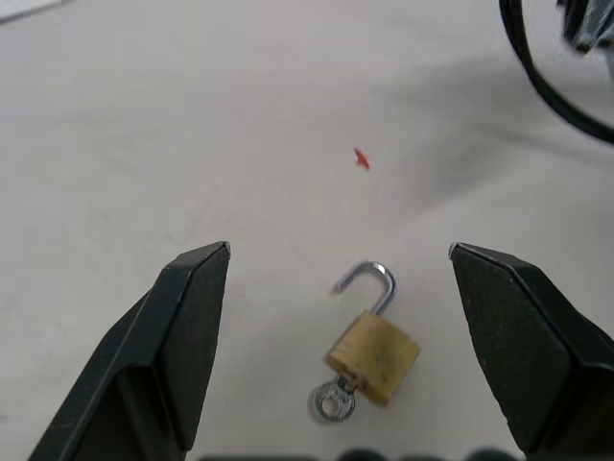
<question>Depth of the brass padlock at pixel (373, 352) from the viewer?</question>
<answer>~122 mm.</answer>
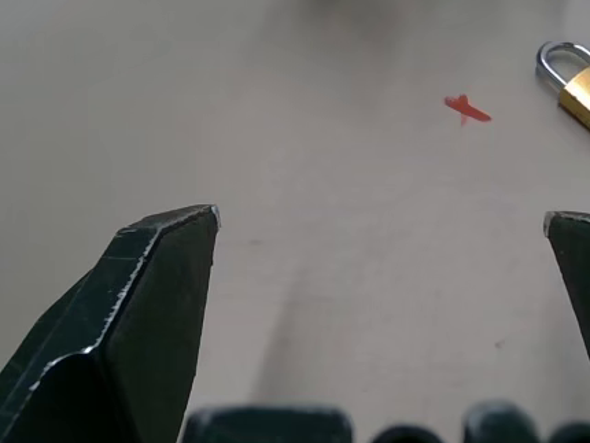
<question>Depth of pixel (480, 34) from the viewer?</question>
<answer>~183 mm.</answer>
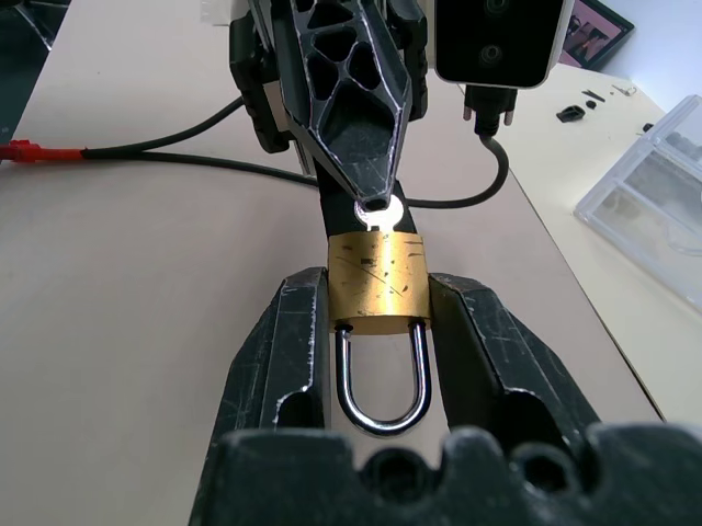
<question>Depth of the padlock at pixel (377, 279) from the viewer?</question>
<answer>~95 mm.</answer>
